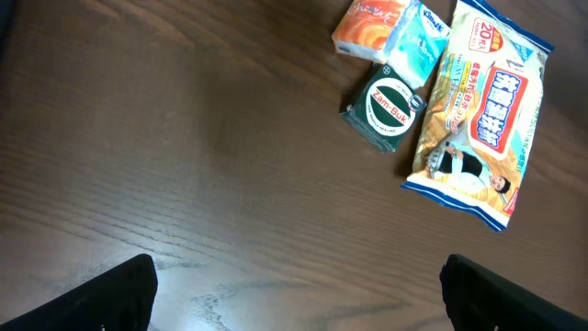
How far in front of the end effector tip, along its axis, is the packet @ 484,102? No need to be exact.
23 cm

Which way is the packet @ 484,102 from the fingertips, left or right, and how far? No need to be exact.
Right 19 cm

